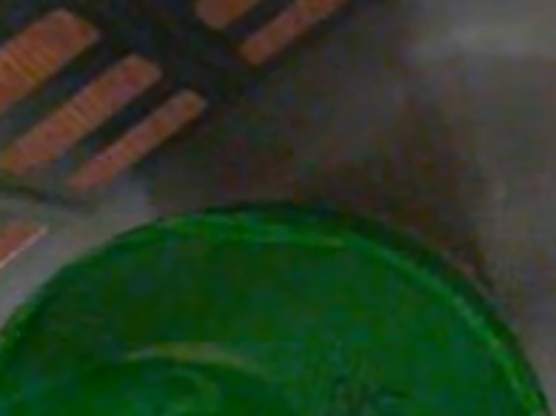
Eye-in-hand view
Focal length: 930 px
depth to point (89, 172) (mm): 158
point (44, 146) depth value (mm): 140
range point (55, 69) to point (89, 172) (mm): 39
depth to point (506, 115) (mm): 166
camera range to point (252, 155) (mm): 170
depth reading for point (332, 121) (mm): 169
